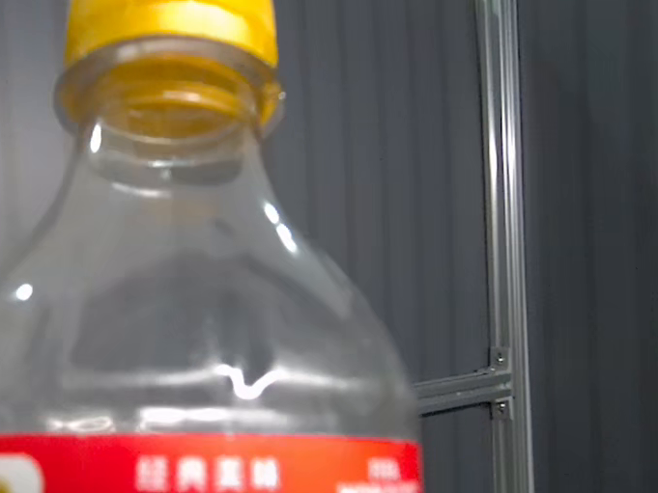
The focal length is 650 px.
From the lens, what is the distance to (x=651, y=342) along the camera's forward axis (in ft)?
2.736

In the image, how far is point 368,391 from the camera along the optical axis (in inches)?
3.11

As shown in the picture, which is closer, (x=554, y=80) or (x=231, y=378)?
(x=231, y=378)

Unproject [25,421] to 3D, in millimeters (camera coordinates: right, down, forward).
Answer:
(-32, 17, 63)

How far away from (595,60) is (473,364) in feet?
1.182

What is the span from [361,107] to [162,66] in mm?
733

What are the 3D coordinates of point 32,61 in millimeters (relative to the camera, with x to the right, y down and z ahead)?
(-261, -156, 553)

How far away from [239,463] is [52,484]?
19 mm

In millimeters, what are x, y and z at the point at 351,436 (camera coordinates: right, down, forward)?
(2, 20, 74)

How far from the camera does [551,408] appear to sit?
0.923 metres

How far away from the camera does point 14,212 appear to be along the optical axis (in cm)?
53.5

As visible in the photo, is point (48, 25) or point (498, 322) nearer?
point (48, 25)

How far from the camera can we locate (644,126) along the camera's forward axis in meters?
0.843

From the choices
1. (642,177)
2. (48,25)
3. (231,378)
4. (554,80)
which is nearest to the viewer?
(231,378)

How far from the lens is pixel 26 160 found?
544 millimetres

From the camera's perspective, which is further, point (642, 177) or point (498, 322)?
point (498, 322)

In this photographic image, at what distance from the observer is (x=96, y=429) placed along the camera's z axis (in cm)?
6.3

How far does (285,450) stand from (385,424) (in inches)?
0.61

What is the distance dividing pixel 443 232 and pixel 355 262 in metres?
0.154

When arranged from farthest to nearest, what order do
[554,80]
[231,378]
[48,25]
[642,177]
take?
[554,80] → [642,177] → [48,25] → [231,378]

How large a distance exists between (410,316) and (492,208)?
0.191 m

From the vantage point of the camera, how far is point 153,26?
9.3 centimetres

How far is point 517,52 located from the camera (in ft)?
3.120
